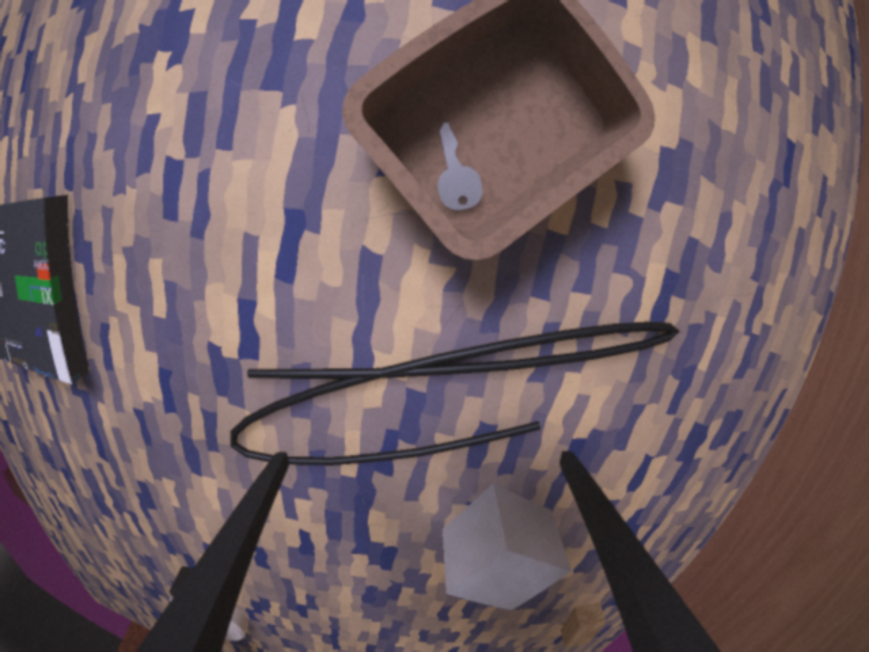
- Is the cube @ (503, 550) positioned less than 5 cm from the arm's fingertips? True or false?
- False.
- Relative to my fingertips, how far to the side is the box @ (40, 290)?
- Left: 23.3 cm.
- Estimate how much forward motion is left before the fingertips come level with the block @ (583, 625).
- ~5.3 cm.
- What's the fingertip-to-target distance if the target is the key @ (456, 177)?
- ~11.0 cm.
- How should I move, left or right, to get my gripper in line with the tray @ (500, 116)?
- Right.
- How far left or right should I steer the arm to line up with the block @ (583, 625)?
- Right: 14.4 cm.
